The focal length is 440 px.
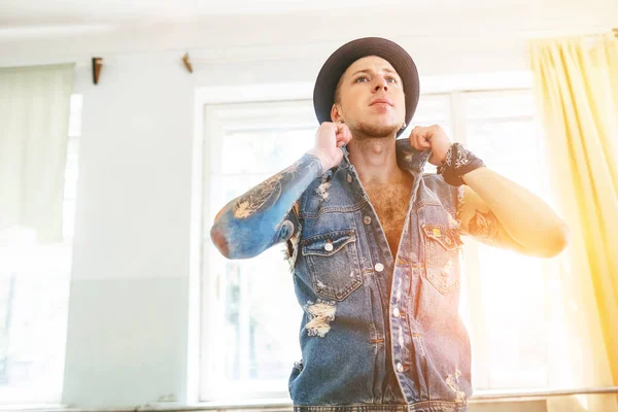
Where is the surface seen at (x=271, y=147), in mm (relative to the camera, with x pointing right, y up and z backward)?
(-232, 360, -2711)

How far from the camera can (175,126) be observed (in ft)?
8.27

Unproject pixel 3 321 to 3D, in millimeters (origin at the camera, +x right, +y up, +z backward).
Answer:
(-1690, -641, -2428)

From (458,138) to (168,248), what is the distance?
178 cm

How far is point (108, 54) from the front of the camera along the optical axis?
264 cm

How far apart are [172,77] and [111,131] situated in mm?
471

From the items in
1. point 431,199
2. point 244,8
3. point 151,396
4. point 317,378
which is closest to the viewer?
point 317,378

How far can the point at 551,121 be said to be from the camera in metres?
2.34

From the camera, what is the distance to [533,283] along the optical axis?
7.97 feet

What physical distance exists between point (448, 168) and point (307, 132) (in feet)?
4.99

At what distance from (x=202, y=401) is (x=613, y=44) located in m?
2.99

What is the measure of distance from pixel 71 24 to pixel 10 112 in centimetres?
64

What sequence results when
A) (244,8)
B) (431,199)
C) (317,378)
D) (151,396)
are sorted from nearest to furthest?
(317,378) < (431,199) < (151,396) < (244,8)

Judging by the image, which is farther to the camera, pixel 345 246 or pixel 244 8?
pixel 244 8

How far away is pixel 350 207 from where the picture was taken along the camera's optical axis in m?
1.27

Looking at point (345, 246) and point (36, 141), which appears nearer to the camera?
point (345, 246)

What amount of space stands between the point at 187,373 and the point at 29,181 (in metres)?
1.38

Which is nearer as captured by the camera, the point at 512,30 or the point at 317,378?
the point at 317,378

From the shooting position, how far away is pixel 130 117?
8.35ft

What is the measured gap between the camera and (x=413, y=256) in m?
1.19

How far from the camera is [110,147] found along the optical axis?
2504 millimetres

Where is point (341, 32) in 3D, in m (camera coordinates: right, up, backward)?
(0.19, 1.02, -2.58)

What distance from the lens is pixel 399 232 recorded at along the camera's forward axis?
50.4 inches
